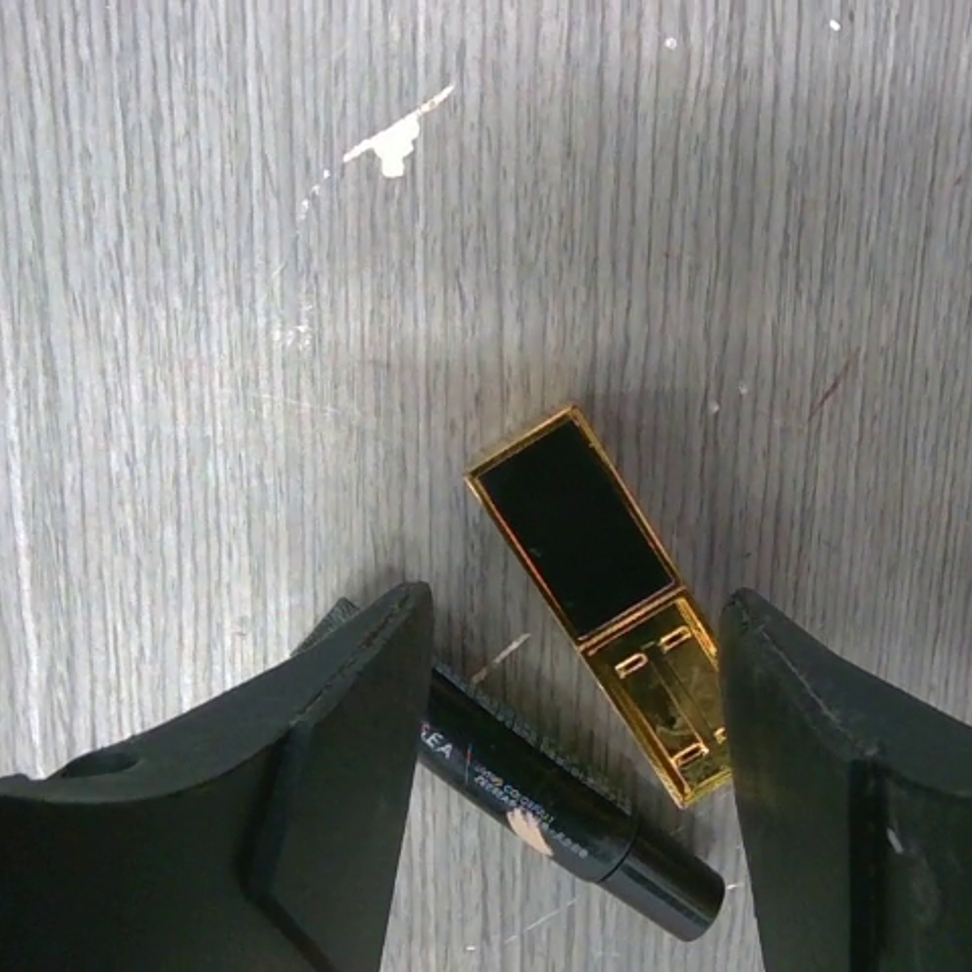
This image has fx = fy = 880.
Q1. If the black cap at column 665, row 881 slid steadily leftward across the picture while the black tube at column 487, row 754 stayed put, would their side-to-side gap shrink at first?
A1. yes

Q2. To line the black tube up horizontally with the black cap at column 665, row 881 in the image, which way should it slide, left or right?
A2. right

